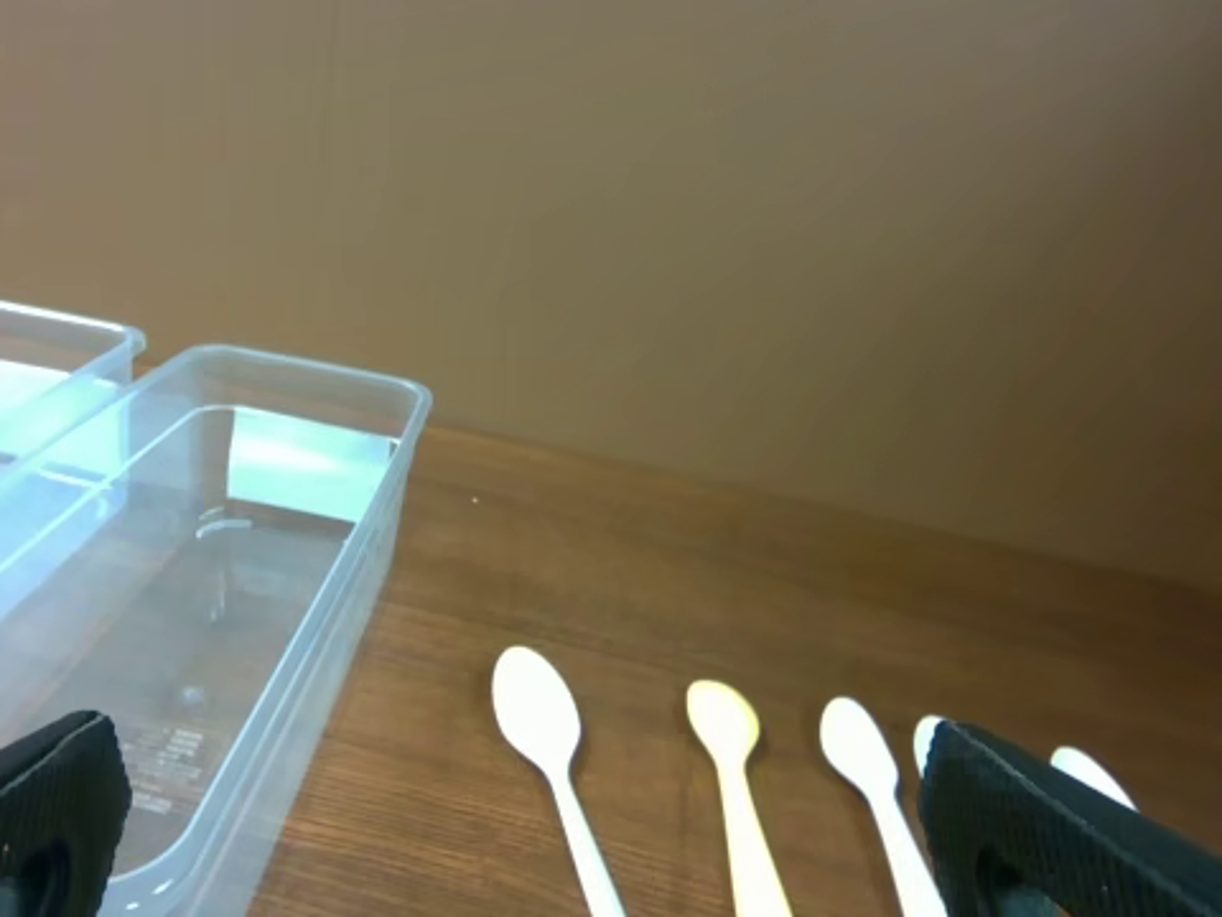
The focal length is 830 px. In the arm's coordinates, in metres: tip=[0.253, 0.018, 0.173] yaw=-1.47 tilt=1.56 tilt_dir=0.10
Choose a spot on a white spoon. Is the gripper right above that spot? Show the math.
White spoon: at (849, 734)
Going straight down, the gripper lands: below the image
Gap right in the image ≈ 0.185 m
Gap up in the image ≈ 0.219 m
Image right, in the arm's axes = (cos(yaw), sin(yaw)) = (cos(-1.47), sin(-1.47)) = (0.101, -0.995)
Image up, in the arm's axes = (-sin(yaw), cos(yaw)) = (0.995, 0.101)
Move = gap right × image right + gap up × image up = 0.185 × (0.101, -0.995) + 0.219 × (0.995, 0.101) = (0.237, -0.162) m
New position = tip + move = (0.253, 0.018) + (0.237, -0.162) = (0.490, -0.144) m
Length of the move = √(0.237² + (-0.162)²) = 0.287 m
Lined up (within 0.02 m)? 0.287 ≥ 0.02, so no
